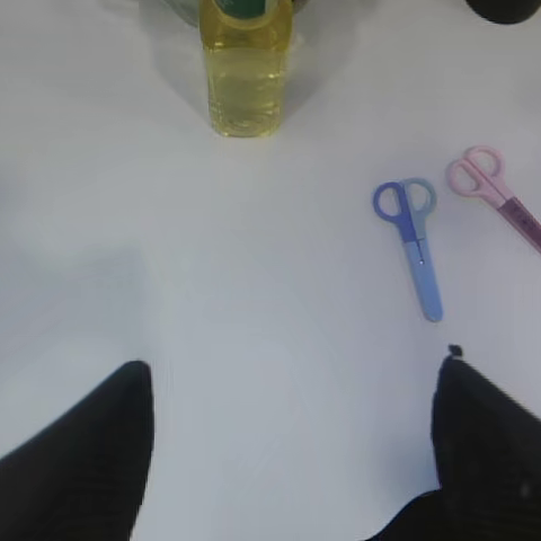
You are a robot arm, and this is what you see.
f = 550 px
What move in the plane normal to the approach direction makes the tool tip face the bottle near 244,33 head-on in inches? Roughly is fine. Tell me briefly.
1 inch to the left and 3 inches up.
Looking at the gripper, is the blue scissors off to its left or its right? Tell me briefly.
The blue scissors? right.
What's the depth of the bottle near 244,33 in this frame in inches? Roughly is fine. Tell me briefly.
Around 14 inches.
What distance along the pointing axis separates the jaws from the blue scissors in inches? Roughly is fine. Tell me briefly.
About 13 inches along the axis.
